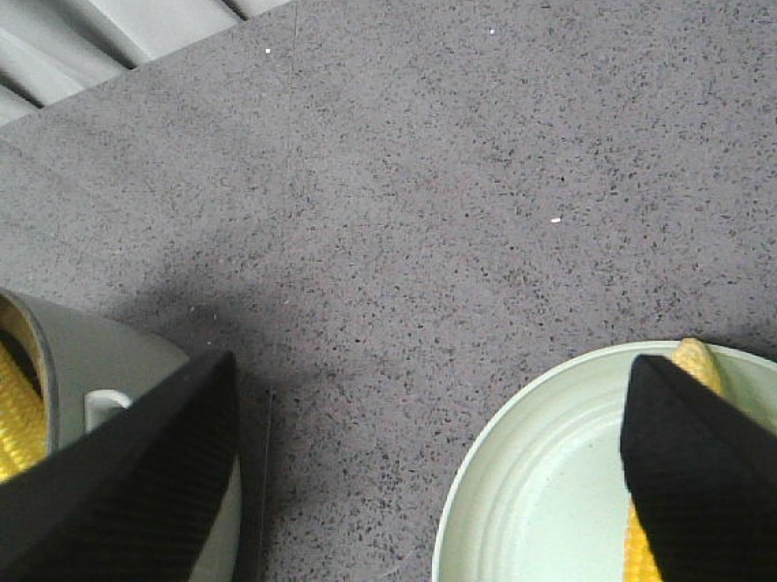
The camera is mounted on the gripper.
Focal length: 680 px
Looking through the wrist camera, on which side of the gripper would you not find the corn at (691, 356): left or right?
Left.
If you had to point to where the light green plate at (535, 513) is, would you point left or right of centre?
Right.
